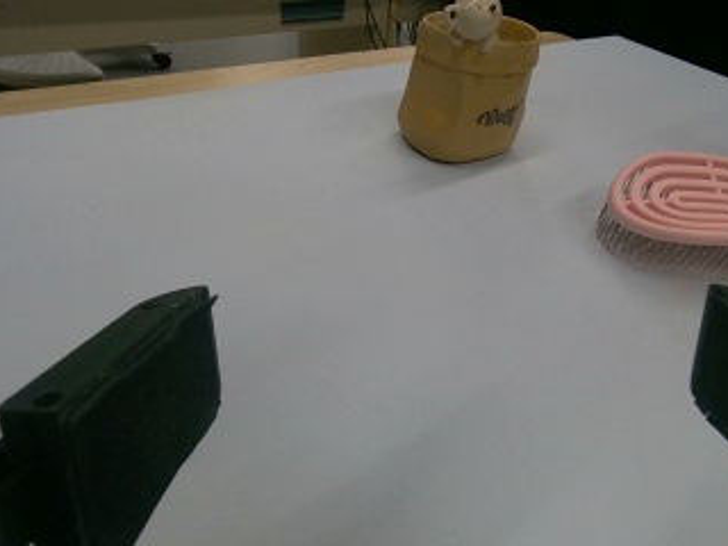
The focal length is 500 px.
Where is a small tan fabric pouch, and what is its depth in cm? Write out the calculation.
Pixel: (469, 94)
Endpoints: (411, 67), (526, 94)
Size in pixels = √((526 - 411)² + (94 - 67)²) = 118 px
Physical size ≈ 7.5 cm
Distance = focal length · physical size / size in pixels = 500 · 7.5 / 118 = 31.8 cm
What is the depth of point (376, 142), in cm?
34.0
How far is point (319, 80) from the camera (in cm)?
41.6
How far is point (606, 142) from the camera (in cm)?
38.8
